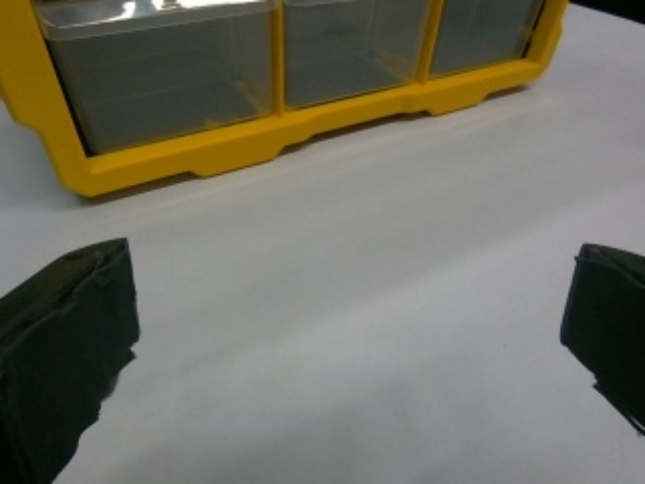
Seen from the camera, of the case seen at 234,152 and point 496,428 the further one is the case seen at 234,152.
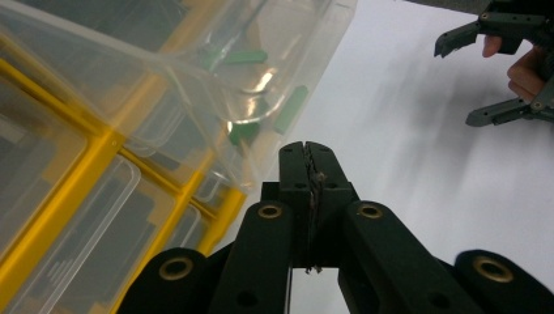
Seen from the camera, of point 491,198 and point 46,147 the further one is point 491,198.
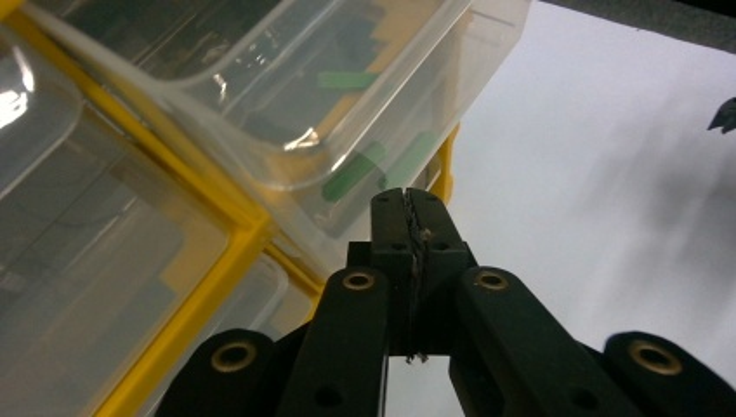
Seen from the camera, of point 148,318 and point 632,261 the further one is point 632,261.
